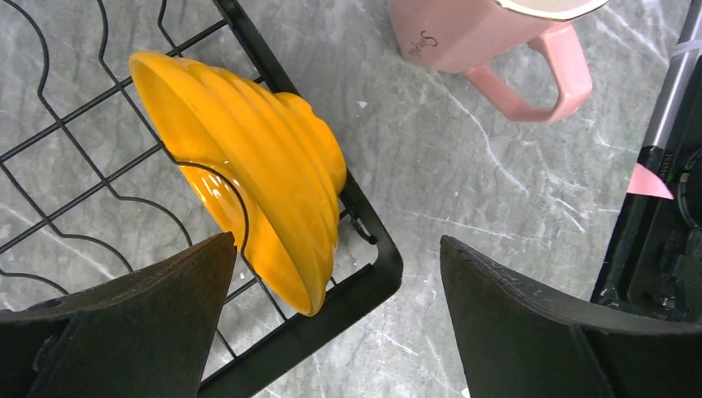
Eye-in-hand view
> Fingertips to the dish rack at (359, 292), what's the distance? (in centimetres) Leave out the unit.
5.6
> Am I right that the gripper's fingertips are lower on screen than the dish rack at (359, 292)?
no
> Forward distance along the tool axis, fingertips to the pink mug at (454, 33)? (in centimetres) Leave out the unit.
7.9
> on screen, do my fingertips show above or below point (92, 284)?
above
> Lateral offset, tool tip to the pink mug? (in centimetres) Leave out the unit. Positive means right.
5.2
